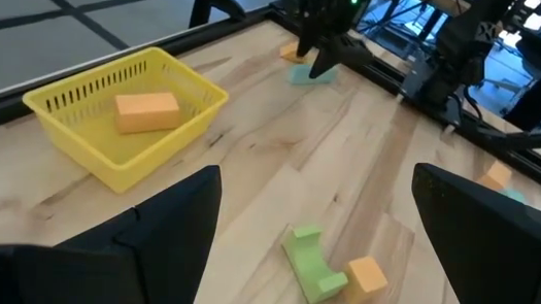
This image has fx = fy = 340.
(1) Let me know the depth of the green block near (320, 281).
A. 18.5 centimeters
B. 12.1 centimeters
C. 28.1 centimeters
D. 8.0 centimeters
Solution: C. 28.1 centimeters
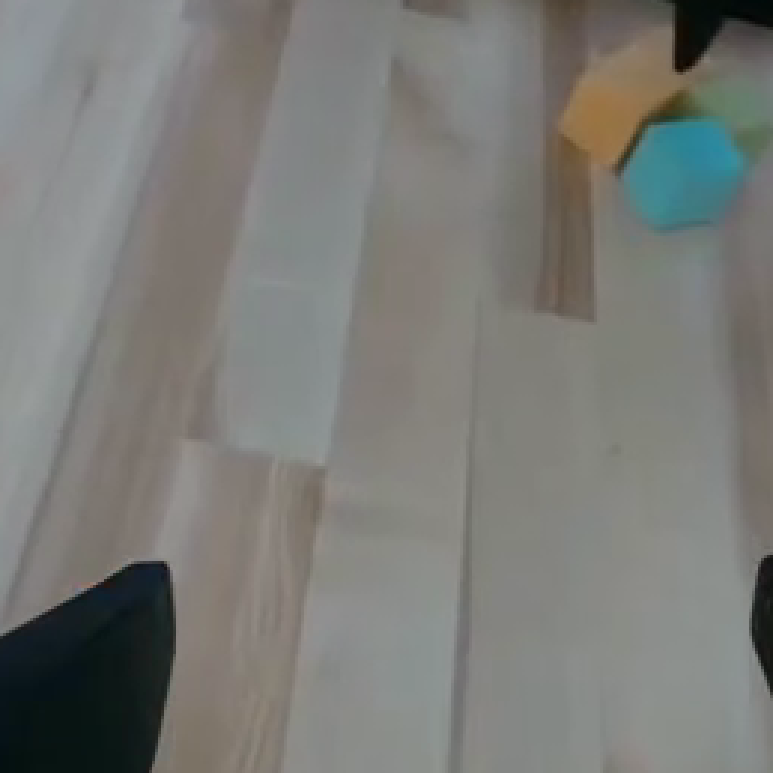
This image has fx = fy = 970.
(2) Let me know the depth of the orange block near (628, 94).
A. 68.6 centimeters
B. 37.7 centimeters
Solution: B. 37.7 centimeters
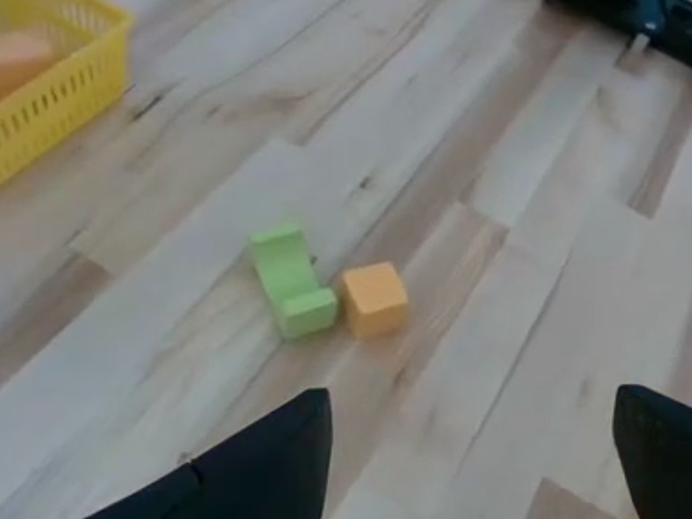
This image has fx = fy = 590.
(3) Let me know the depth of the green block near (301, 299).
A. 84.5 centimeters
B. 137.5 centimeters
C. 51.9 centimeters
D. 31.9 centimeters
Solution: D. 31.9 centimeters
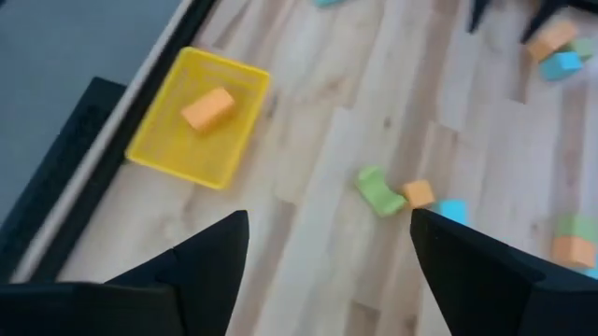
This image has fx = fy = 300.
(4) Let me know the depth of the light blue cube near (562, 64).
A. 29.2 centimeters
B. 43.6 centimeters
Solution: B. 43.6 centimeters
